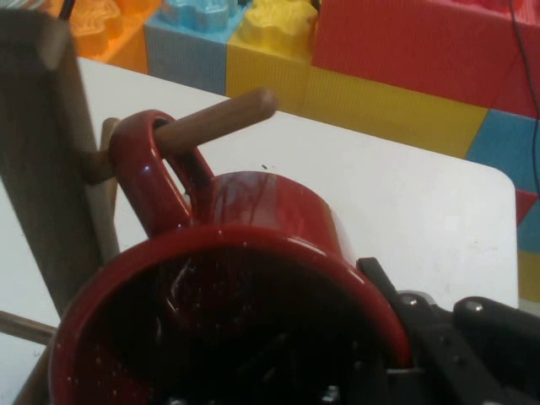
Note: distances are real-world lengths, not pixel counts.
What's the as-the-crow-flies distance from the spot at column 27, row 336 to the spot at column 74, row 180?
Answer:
12.6 centimetres
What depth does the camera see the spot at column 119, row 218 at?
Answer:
49.9 centimetres
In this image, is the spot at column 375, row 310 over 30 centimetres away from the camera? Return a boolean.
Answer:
false
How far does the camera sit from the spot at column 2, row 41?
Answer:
12.1 centimetres
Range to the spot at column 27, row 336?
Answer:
24.0 centimetres
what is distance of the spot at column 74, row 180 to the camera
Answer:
15.1 centimetres
